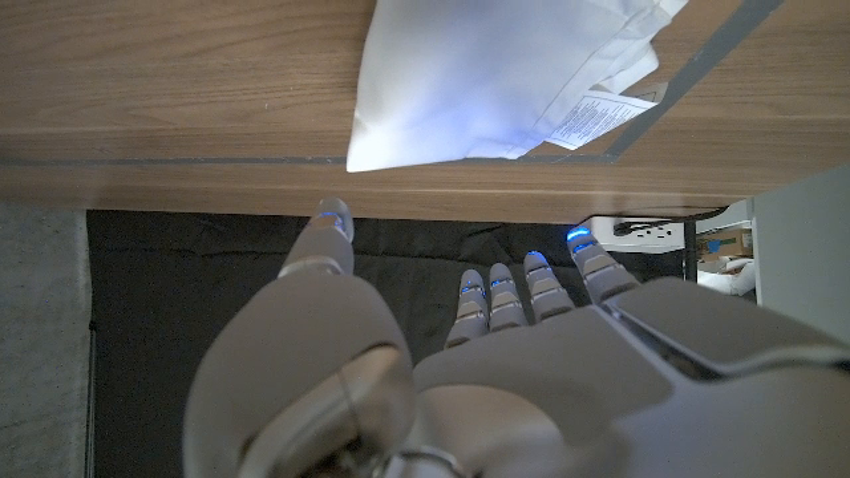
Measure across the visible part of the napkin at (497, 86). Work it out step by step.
Physical span ≈ 15.7 cm
Edge pixels: (357, 86), (631, 86)
Apparent span = 631 - 357 = 274 px
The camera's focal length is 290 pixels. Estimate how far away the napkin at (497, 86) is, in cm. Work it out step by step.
Depth = focal length * physical span / apparent span = 290 * 15.7 / 274 = 16.6 cm
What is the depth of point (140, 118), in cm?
29.3
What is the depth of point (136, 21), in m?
0.18
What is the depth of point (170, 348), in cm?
81.6
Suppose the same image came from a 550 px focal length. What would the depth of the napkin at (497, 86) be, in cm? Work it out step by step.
Depth = focal length * physical span / apparent span = 550 * 15.7 / 274 = 31.5 cm
